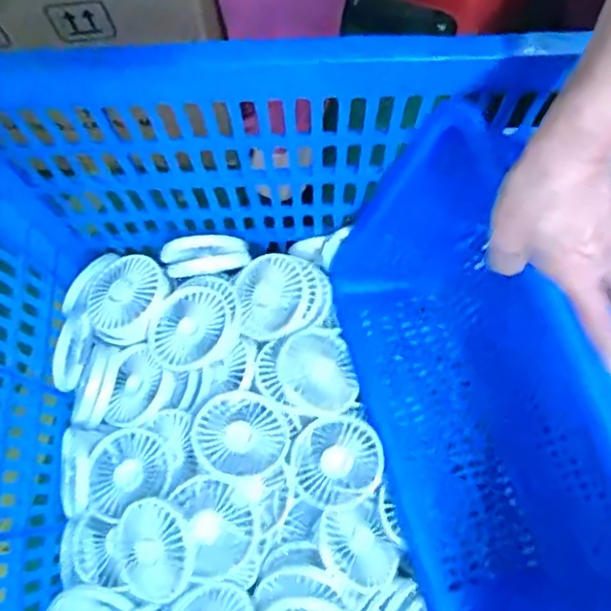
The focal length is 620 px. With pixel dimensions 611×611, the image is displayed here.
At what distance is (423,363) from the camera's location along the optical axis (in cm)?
62.5

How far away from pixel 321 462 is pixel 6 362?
0.977 feet

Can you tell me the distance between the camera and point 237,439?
0.58 meters

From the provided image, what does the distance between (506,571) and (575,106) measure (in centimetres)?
40.5

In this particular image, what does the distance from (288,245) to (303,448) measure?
0.21 m

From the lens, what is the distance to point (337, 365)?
24.67 inches

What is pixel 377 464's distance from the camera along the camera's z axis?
0.59 m

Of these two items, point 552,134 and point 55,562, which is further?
point 55,562

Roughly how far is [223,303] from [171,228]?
0.292ft

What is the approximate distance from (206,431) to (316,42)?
0.35m

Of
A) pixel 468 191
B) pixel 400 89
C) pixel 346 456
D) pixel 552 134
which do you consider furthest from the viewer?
pixel 346 456

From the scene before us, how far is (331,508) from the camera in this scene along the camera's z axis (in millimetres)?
572

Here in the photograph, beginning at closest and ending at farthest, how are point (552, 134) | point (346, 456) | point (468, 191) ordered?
point (552, 134) < point (468, 191) < point (346, 456)

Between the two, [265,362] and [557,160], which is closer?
[557,160]

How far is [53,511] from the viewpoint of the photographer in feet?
2.02

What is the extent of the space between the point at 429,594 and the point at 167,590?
225 millimetres

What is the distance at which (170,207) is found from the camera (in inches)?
22.57

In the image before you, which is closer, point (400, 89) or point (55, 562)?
point (400, 89)

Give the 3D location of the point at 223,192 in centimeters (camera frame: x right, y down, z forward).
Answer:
(-7.2, -10.0, 55.3)

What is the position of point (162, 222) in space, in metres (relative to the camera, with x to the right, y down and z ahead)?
(-0.137, -0.079, 0.597)

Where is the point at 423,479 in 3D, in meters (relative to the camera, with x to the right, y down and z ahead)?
(0.112, 0.166, 0.594)

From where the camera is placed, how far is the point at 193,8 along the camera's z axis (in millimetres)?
544

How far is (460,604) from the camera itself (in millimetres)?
535
